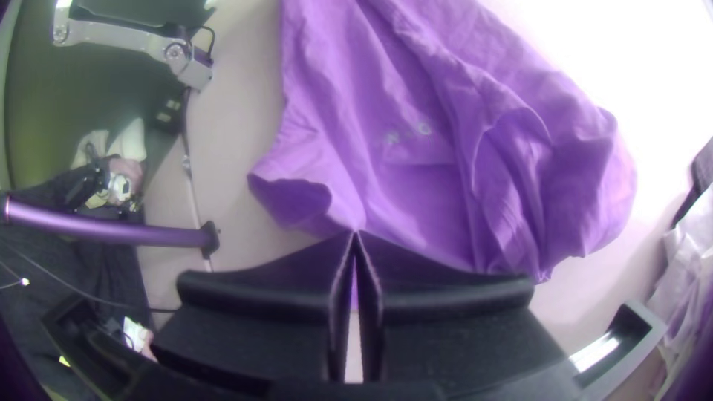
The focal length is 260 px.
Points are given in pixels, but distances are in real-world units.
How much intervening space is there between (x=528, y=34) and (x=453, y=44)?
0.298 ft

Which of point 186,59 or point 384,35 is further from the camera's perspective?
point 186,59

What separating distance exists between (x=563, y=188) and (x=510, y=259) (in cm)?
6.2

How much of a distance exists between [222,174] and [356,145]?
244 mm

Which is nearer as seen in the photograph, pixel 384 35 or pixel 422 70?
pixel 422 70

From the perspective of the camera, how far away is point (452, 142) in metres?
0.190

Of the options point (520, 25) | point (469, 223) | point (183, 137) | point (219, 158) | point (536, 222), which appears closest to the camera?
point (536, 222)

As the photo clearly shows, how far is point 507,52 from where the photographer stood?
19.1cm

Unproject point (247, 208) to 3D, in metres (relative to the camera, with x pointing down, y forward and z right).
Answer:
(0.049, 0.306, -0.141)

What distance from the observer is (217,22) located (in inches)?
19.66

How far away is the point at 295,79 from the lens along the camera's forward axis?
23.7cm

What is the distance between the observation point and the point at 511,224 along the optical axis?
0.146m

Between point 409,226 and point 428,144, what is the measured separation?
2.59 inches

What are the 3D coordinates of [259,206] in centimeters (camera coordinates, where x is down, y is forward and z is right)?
(4.5, 29.7, -12.0)

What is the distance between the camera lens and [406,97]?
0.707ft

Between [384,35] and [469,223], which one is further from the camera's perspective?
[384,35]

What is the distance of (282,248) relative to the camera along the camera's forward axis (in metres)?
0.271

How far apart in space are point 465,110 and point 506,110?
33 millimetres

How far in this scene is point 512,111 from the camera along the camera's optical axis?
0.148 meters

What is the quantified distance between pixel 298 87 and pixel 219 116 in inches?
8.83

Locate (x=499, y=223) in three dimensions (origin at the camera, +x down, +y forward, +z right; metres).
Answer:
(0.036, 0.150, 0.095)

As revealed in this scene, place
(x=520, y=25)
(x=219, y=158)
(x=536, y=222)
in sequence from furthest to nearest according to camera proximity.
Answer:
1. (x=219, y=158)
2. (x=520, y=25)
3. (x=536, y=222)

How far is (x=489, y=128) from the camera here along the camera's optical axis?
15.4 centimetres
